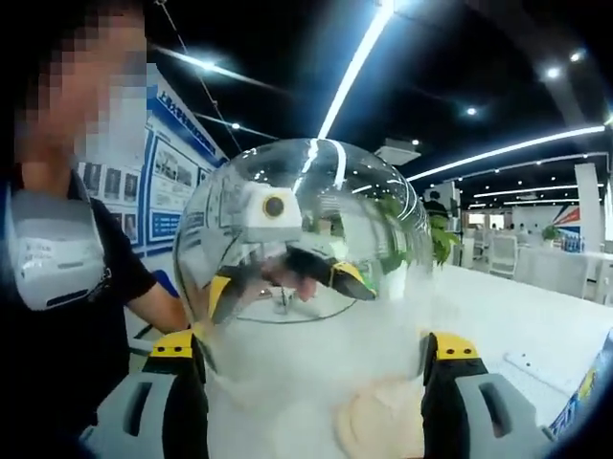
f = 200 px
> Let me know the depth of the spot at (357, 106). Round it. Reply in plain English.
The depth of the spot at (357, 106) is 256 cm.
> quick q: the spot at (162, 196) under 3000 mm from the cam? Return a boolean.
true
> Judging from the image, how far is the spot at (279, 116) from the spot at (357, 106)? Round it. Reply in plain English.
Taking depth into account, the spot at (279, 116) and the spot at (357, 106) are 128 cm apart.
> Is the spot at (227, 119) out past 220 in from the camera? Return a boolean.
false
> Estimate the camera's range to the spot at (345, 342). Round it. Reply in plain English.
The estimated depth of the spot at (345, 342) from the camera is 7 cm.
